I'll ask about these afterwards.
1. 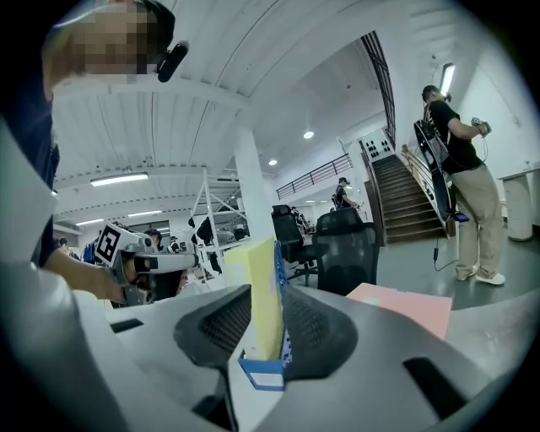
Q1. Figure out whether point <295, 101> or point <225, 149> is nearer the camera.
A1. Point <225, 149>, it seems.

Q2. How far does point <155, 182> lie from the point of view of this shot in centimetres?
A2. Looks like 256 centimeters.

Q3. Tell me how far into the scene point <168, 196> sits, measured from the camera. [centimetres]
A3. Approximately 354 centimeters.

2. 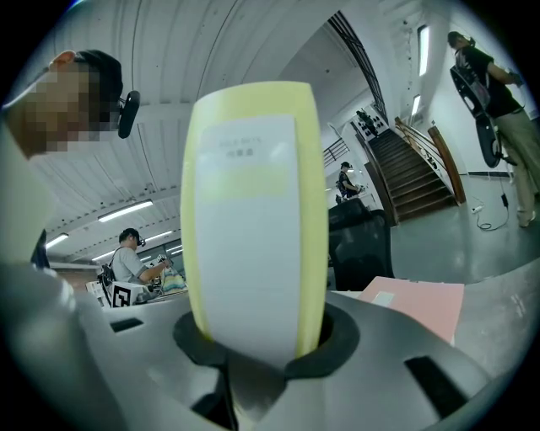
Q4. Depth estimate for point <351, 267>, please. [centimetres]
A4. It's 83 centimeters away.

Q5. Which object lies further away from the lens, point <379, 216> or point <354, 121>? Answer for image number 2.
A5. It's point <354, 121>.

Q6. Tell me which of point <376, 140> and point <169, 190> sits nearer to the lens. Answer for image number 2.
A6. Point <169, 190>, by the look of it.

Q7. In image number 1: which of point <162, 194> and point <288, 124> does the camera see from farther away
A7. It would be point <288, 124>.

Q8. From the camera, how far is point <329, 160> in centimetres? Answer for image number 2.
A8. The depth is 570 centimeters.

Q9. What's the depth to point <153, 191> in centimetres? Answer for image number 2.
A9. Its depth is about 209 centimeters.

